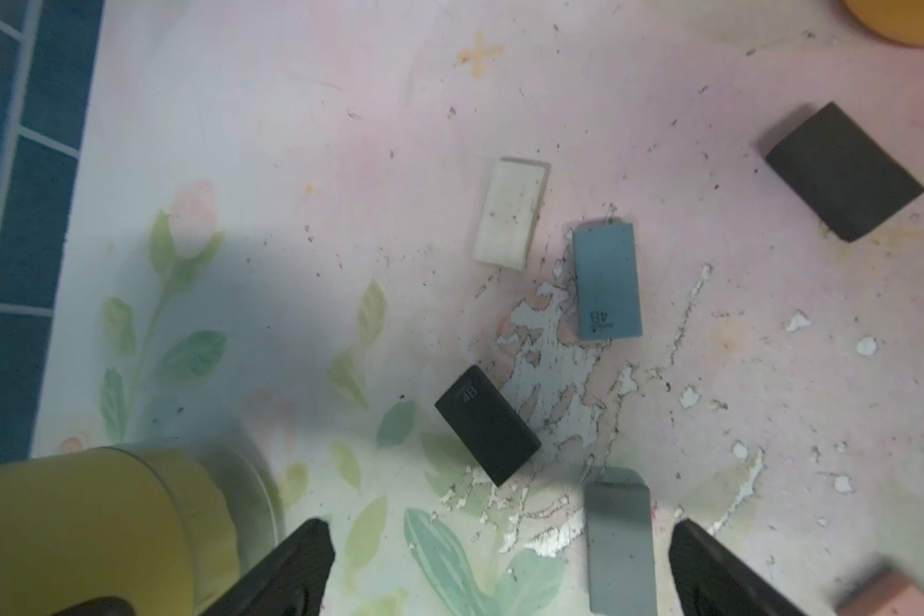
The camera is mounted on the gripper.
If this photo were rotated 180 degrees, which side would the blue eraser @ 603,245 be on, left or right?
Left
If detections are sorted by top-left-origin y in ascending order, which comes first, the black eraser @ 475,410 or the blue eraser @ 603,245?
The blue eraser
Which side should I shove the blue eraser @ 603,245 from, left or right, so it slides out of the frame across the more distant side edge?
Right
